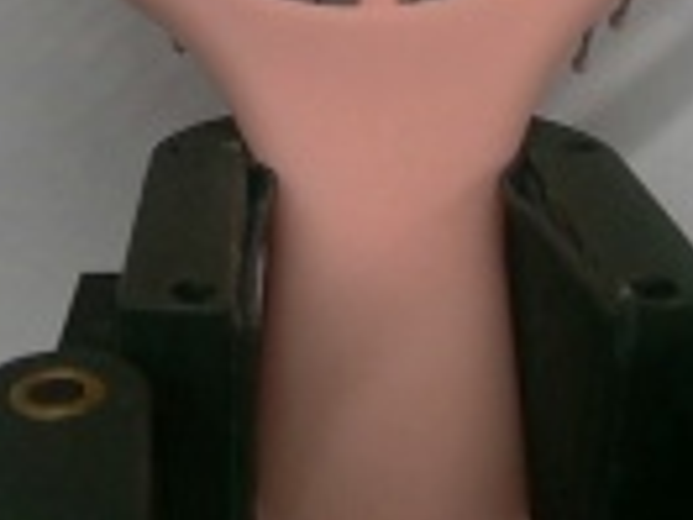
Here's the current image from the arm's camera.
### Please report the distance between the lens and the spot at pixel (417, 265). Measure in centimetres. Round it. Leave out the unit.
8

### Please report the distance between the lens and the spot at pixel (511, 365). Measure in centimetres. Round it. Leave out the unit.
8

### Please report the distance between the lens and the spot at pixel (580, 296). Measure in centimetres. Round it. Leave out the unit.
7

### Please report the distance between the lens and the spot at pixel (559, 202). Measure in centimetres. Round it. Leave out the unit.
8

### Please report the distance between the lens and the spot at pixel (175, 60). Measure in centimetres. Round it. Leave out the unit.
13

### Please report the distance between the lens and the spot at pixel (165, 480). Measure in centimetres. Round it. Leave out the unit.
7

